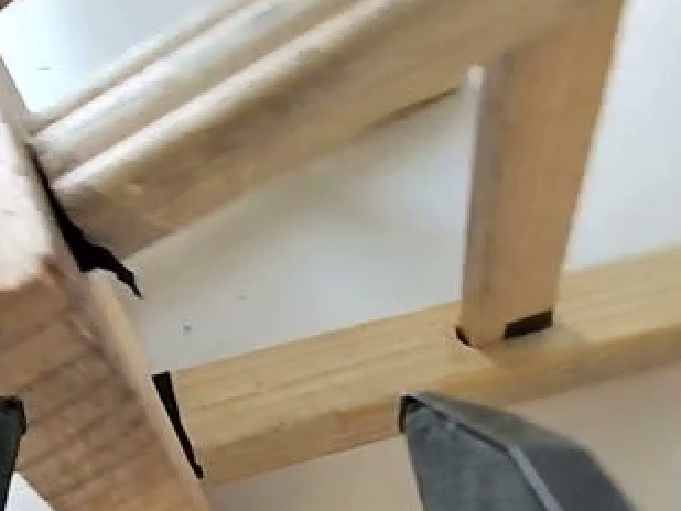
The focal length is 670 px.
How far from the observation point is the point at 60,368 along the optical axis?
91mm

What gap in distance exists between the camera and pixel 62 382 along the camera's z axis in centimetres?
9.3

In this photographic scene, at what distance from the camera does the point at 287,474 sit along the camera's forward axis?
0.20 meters

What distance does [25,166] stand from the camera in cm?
10.5

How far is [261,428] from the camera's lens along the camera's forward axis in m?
0.19

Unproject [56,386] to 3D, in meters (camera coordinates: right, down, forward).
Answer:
(-0.042, 0.019, 0.093)

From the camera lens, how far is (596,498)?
6.7 cm

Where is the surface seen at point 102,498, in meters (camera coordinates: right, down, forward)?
(-0.043, 0.044, 0.113)

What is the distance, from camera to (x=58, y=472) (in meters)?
0.10

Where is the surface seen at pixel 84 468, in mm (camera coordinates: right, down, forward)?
(-44, 36, 106)

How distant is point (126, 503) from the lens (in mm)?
118

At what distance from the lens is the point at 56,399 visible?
95 millimetres
